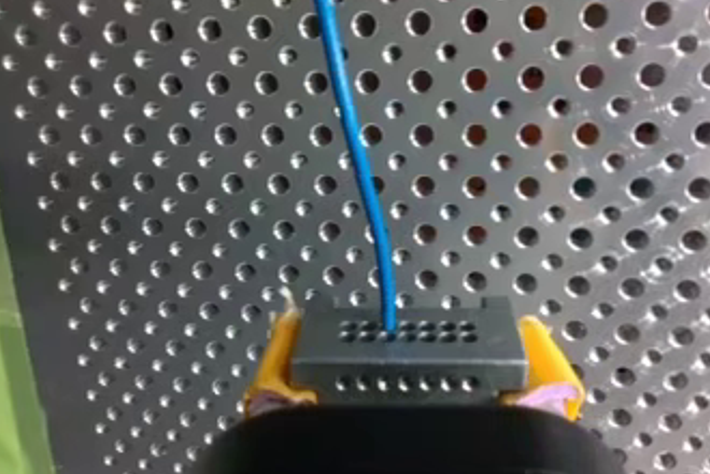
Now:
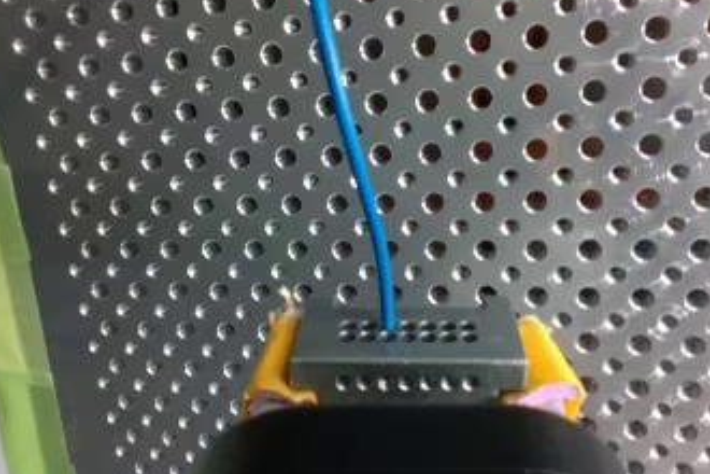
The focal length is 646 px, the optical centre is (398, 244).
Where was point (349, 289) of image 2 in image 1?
[336, 272]
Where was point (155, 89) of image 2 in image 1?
[139, 61]
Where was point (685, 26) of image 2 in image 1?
[686, 13]
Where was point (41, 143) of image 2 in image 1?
[20, 113]
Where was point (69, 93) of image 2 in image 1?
[49, 62]
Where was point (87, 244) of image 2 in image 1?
[67, 219]
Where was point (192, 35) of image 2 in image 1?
[178, 5]
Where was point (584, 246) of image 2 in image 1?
[575, 234]
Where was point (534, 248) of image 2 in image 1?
[525, 235]
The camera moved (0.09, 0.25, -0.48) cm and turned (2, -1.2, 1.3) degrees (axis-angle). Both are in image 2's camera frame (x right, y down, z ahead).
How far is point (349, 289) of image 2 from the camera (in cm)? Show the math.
In image 1: (336, 272)
Lens distortion: small
Corrected for the turn = (336, 272) rotated by (-2, 1.2, -1.3) degrees = (350, 296)
Parallax in y = 296 - 289 = 7 px, too small to triangulate
Depth ≈ 28.4 cm
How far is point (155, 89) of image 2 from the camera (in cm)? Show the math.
In image 1: (139, 61)
Lens distortion: small
Corrected for the turn = (139, 61) rotated by (-2, 1.2, -1.3) degrees = (153, 92)
Parallax in y = 92 - 89 = 3 px, too small to triangulate
Depth ≈ 26.7 cm
